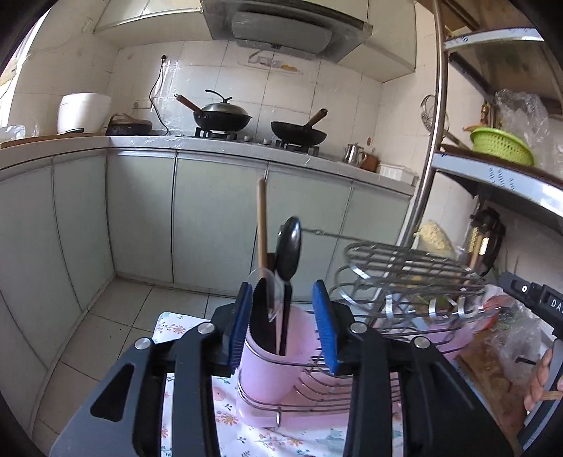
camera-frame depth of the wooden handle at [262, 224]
16.7 centimetres
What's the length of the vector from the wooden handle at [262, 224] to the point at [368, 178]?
91.2 centimetres
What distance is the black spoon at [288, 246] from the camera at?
16.7 centimetres
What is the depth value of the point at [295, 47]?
105.2 centimetres
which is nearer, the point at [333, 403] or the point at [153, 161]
the point at [333, 403]
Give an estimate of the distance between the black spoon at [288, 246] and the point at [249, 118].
109.4 centimetres
